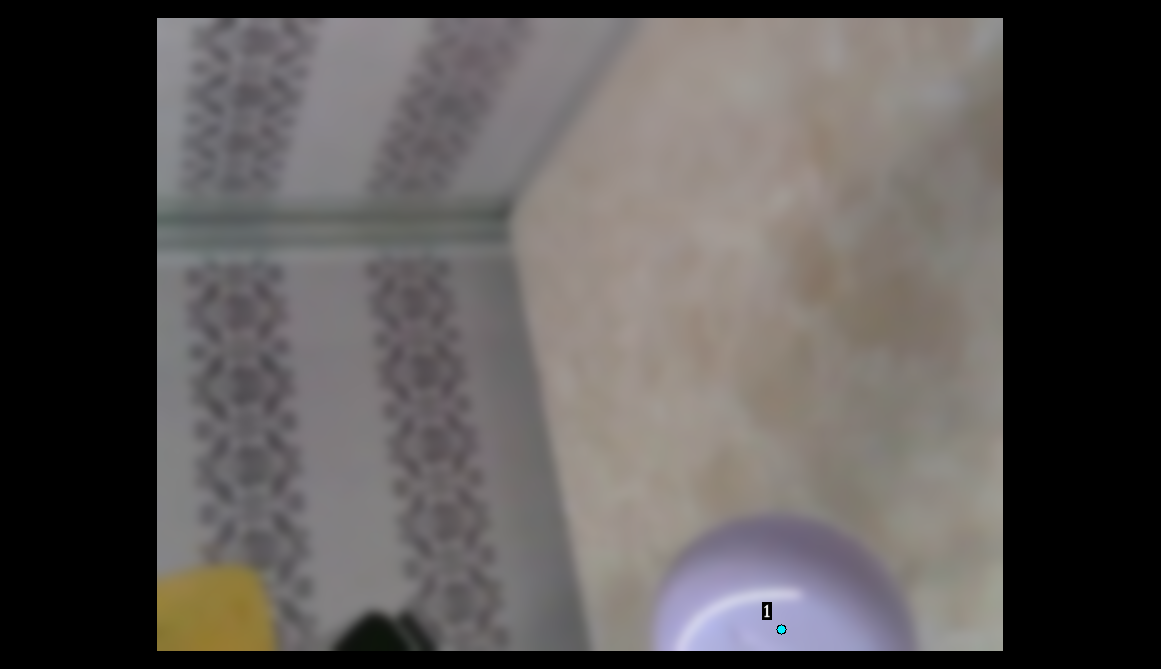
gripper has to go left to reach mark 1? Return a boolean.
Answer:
False
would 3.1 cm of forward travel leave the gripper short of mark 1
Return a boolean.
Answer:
True
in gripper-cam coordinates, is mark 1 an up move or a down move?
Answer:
Down.
